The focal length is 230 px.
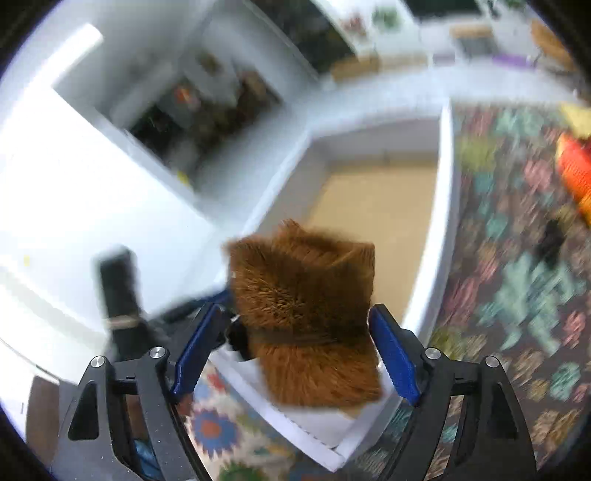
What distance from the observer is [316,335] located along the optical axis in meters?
0.120

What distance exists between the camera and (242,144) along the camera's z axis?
11.085ft

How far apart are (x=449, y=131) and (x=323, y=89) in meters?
3.222

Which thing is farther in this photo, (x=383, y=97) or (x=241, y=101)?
(x=241, y=101)

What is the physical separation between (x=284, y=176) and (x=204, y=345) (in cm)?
42.1

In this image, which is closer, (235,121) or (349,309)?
(349,309)

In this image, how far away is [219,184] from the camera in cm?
286.6

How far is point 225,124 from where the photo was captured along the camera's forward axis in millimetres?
3904

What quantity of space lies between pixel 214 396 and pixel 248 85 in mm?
4249

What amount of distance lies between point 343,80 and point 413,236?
111.53 inches

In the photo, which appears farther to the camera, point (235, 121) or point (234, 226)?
point (235, 121)

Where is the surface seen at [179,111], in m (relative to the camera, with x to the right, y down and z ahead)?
(-2.227, -2.658, 3.552)

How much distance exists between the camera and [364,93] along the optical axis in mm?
1905

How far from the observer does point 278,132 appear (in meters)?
2.657

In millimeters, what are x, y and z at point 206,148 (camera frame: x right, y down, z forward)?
(-1754, -1989, 4160)

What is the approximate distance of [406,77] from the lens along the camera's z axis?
5.271 feet

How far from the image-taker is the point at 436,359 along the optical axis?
0.063 meters

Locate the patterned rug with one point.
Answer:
(517,259)
